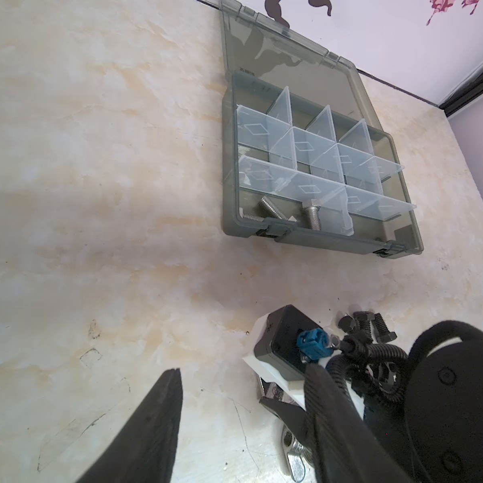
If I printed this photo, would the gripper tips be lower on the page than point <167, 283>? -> Yes.
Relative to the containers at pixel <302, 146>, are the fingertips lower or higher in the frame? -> In the frame, the fingertips appear lower than the containers at pixel <302, 146>.
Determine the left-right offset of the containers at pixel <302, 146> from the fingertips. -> About 8.9 cm to the right, I think.
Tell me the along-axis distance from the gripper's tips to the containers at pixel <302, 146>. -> Estimated 31.5 cm.
